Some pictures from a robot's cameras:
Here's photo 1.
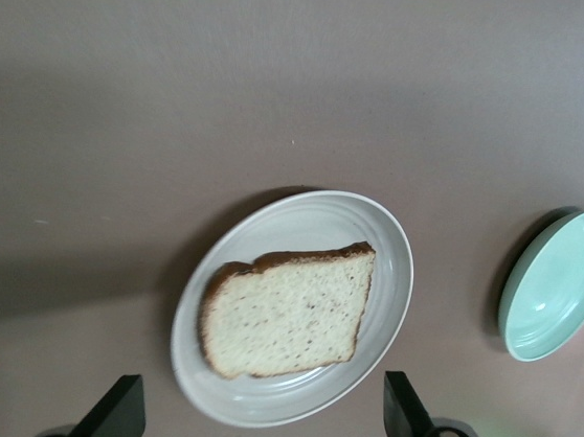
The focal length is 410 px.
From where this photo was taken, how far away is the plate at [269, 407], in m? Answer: 0.323 metres
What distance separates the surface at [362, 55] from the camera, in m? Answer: 0.275 metres
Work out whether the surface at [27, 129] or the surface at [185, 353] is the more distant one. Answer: the surface at [185, 353]
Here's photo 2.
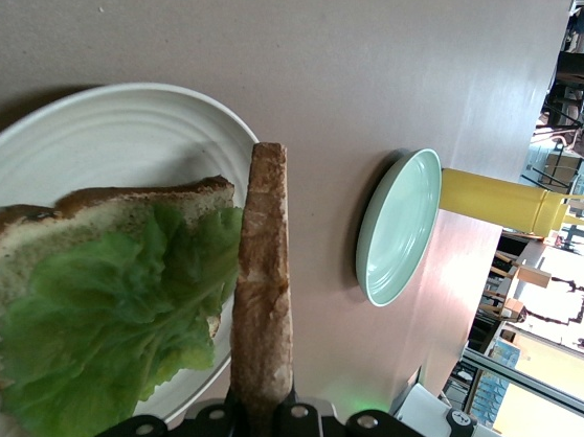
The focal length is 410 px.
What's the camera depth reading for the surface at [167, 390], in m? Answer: 0.252 metres
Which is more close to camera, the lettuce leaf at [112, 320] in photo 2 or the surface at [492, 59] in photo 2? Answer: the lettuce leaf at [112, 320] in photo 2
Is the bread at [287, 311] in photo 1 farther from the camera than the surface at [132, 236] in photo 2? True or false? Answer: true
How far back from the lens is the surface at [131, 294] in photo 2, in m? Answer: 0.191 metres
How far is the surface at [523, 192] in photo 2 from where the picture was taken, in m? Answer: 0.541 metres
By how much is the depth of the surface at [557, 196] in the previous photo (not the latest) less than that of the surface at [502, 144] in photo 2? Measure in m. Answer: 0.499 metres
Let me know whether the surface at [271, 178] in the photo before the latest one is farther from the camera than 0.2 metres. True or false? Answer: true
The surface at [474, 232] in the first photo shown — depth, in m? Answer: 0.395 metres
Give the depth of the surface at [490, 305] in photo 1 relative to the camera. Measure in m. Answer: 0.454 metres
